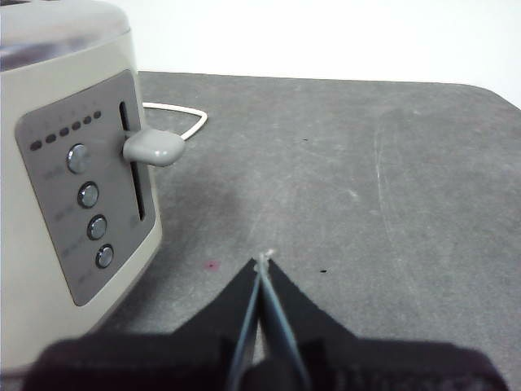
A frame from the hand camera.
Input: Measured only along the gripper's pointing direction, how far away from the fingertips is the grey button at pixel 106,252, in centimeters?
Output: 6.7 centimeters.
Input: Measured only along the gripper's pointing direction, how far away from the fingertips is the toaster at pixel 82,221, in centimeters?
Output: 5.2 centimeters.
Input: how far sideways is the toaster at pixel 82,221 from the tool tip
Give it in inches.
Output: Left: 3.6 inches.
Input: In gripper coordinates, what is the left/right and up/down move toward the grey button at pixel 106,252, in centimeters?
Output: Left: 9.0 centimeters, down: 3.3 centimeters.
